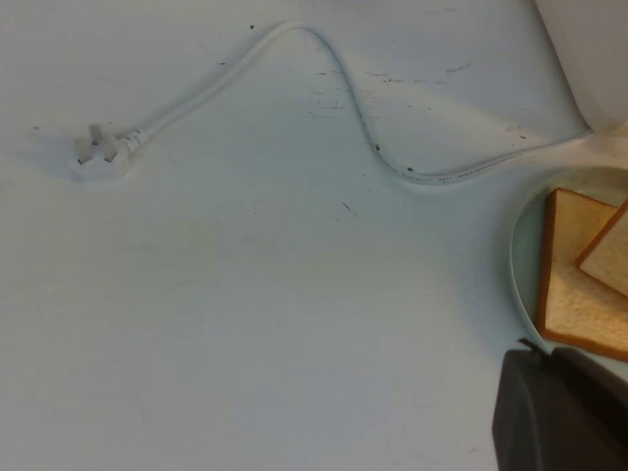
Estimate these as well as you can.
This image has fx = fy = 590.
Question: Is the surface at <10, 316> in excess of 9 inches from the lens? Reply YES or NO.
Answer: YES

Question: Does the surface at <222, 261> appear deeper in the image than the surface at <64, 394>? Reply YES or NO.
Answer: YES

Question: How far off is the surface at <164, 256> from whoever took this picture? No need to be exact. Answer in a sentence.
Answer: The surface at <164, 256> is at a depth of 15 inches.

